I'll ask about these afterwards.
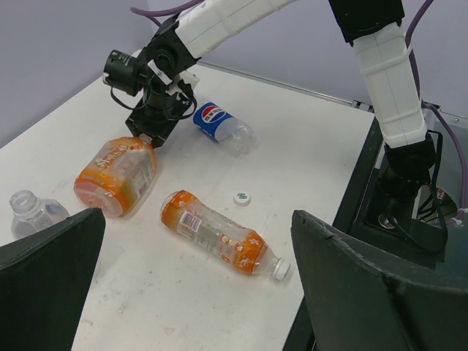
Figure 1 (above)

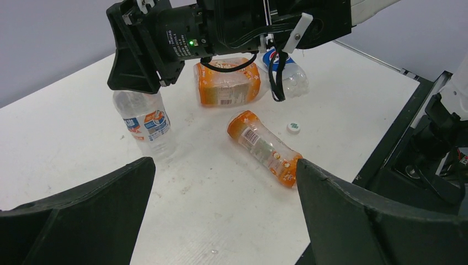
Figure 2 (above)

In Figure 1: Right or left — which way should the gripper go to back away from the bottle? left
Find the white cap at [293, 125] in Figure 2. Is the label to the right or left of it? left
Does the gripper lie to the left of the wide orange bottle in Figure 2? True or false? True
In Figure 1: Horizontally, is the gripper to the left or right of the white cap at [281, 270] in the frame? left
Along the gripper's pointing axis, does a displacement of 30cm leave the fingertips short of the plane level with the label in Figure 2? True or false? False
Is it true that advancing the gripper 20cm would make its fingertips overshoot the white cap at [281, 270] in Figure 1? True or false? True
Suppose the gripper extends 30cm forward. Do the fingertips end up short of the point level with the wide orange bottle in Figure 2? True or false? False
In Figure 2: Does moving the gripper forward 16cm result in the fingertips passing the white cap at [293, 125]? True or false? False
